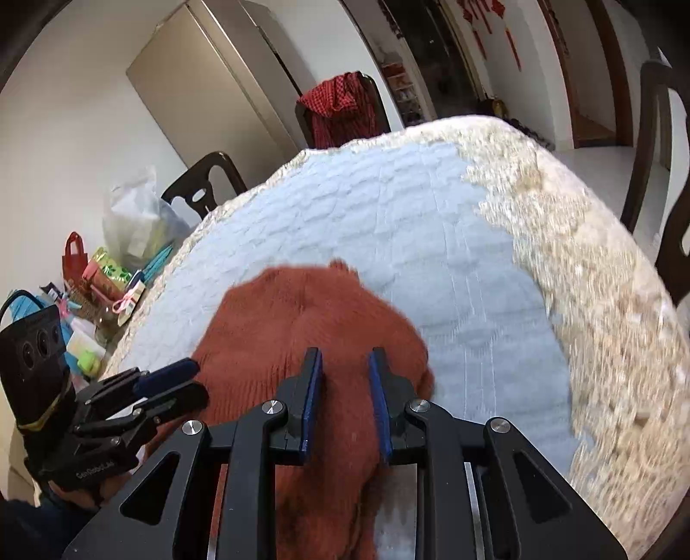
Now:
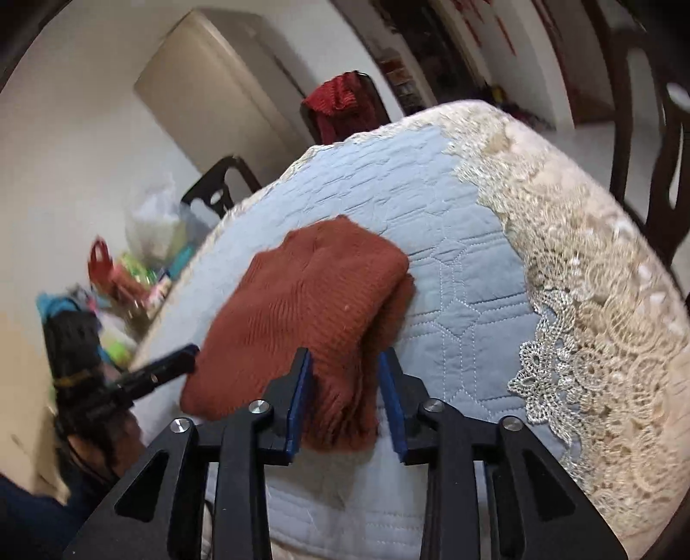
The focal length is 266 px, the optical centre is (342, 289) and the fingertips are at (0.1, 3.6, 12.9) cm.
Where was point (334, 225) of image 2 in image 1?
[325, 272]
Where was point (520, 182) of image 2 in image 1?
[561, 237]
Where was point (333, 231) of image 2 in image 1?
[323, 278]
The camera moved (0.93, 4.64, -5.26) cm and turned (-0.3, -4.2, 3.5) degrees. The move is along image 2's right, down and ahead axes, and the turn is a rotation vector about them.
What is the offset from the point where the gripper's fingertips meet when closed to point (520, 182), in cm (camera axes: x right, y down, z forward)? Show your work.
Match in image 1: (561, 237)
Lens distortion: too large to triangulate
Depth ≈ 18.5 cm
Right of the camera ≈ 16.0 cm
Down from the camera ≈ -9.6 cm
Offset = (right, down, depth) - fingertips = (16.0, -9.6, 18.5) - (0.1, 3.6, 12.9) = (15.9, -13.2, 5.6) cm
Between the fingers? no
